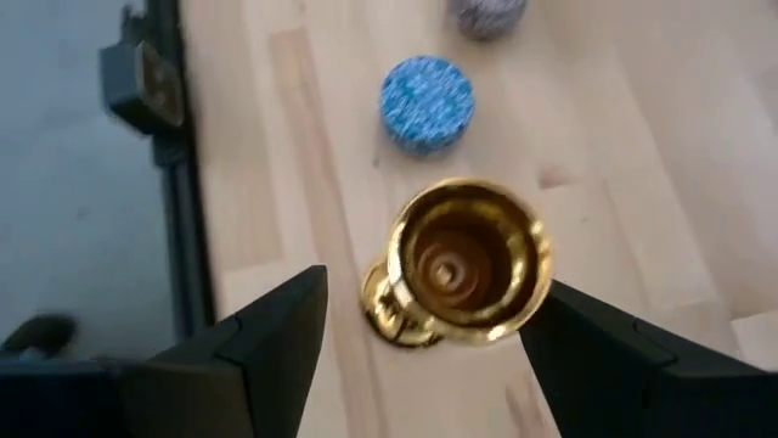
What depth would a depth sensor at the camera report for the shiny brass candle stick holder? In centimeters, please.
9.5 centimeters
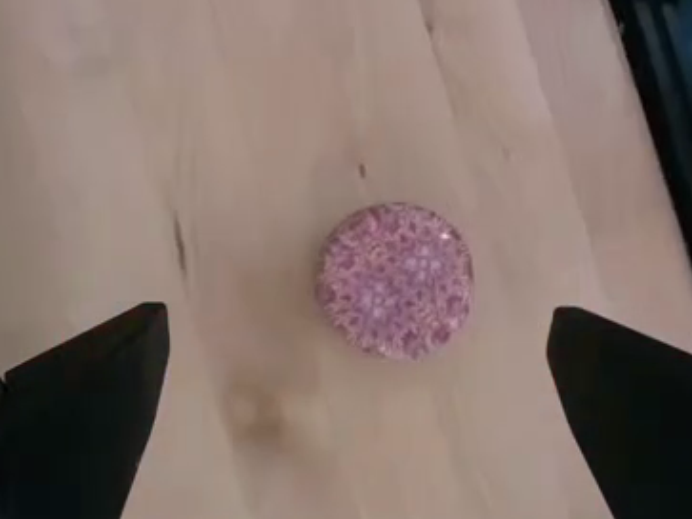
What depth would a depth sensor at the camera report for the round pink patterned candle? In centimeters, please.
24.7 centimeters
